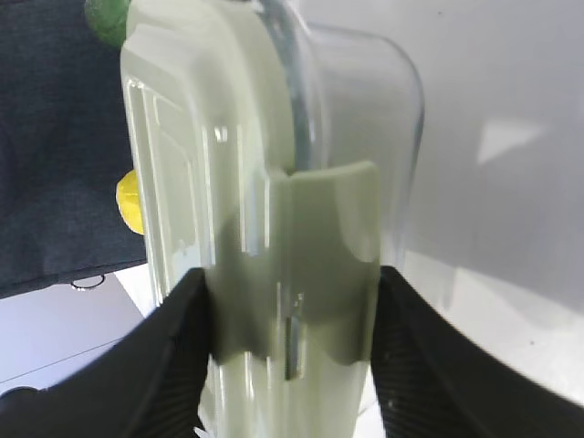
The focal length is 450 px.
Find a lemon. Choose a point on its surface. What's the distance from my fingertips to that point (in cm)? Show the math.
Where the fingertips would meet: pixel (289, 296), depth: about 12.1 cm
Lemon: pixel (129, 202), depth: about 29.1 cm
Ahead = object depth - fingertip depth = 29.1 - 12.1 = 17.0 cm
Right of the fingertips: about -10.6 cm
Down from the fingertips: about -2.6 cm
Straight-line distance = sqrt(ahead^2 + right^2 + down^2) = sqrt(17.0^2 + (-10.6)^2 + (-2.6)^2) = 20.2 cm
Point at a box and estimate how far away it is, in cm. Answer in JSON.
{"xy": [275, 182], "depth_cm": 8.7}
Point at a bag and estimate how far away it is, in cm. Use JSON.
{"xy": [55, 137], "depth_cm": 34.5}
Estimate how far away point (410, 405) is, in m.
0.082
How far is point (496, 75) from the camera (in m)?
0.106
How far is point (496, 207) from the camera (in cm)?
11.5
